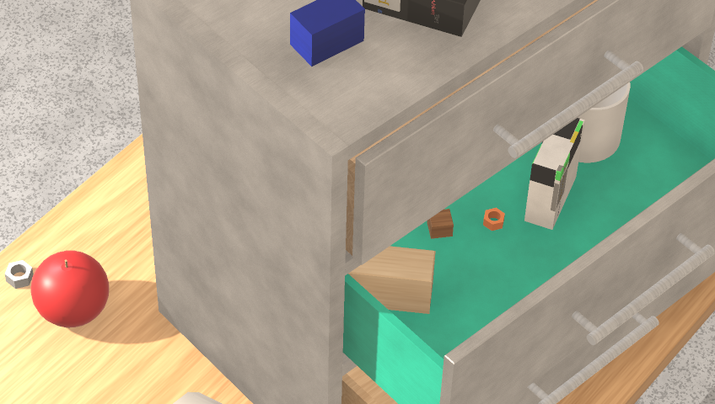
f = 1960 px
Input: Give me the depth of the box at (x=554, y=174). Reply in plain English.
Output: Roughly 1.87 m from the viewpoint.
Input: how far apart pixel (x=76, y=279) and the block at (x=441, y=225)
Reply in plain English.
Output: Looks like 0.39 m.
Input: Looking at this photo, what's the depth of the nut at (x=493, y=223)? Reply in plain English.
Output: Looks like 1.92 m.
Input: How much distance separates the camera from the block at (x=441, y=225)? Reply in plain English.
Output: It's 1.90 m away.
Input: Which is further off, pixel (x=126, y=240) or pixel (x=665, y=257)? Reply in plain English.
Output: Pixel (x=126, y=240) lies farther out.
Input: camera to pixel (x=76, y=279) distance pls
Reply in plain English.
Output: I'd estimate 2.00 m.
